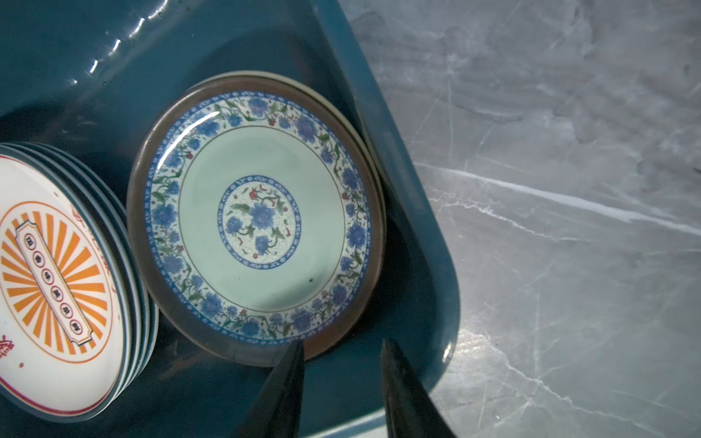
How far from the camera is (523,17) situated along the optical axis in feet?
0.421

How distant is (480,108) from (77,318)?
0.966ft

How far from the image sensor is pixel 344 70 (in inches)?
3.04

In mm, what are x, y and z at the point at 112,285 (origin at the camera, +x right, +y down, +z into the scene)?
(-146, 44, 157)

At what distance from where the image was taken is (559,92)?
0.131m

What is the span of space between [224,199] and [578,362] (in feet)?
0.770

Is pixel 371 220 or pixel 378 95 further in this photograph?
pixel 371 220

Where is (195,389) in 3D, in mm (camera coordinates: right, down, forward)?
(-107, 122, 179)

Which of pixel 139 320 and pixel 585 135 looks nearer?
pixel 585 135

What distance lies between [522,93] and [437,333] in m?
0.129

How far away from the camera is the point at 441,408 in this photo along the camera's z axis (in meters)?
0.169

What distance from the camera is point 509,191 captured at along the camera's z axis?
5.58 inches

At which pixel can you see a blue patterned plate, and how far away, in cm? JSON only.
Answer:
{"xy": [257, 216], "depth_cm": 14.8}

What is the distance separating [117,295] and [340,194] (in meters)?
0.154

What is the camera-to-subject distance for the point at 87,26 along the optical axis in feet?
0.475

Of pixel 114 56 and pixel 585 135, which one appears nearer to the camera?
pixel 585 135

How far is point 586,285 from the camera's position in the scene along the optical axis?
0.142 meters

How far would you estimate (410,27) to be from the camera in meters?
0.138
